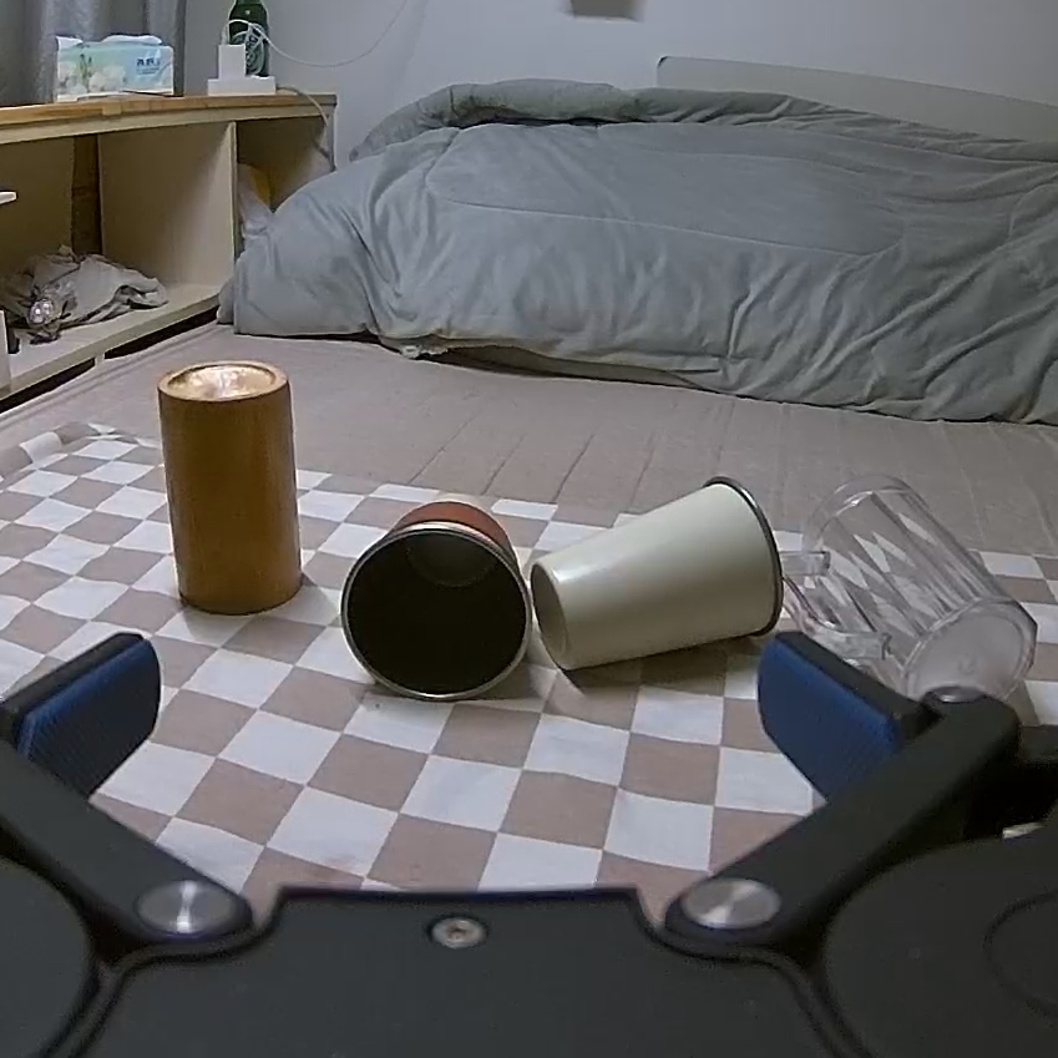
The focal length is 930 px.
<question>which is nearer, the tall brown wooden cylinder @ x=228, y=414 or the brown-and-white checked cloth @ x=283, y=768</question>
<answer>Between the tall brown wooden cylinder @ x=228, y=414 and the brown-and-white checked cloth @ x=283, y=768, the one that comes first in depth is the brown-and-white checked cloth.</answer>
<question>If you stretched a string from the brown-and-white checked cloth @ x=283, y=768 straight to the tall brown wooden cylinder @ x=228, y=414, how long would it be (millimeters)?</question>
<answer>The vector from the brown-and-white checked cloth @ x=283, y=768 to the tall brown wooden cylinder @ x=228, y=414 has a length of 177 millimeters.</answer>
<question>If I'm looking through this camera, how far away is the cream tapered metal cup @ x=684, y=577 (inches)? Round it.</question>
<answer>The cream tapered metal cup @ x=684, y=577 is at a depth of 17 inches.</answer>
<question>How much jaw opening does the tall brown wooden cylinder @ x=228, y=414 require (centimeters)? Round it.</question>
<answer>A grasp on the tall brown wooden cylinder @ x=228, y=414 requires a jaw opening of about 7 centimeters.</answer>
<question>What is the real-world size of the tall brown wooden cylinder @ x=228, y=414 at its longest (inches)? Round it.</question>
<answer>Physically, the tall brown wooden cylinder @ x=228, y=414 is about 5 inches in length.</answer>
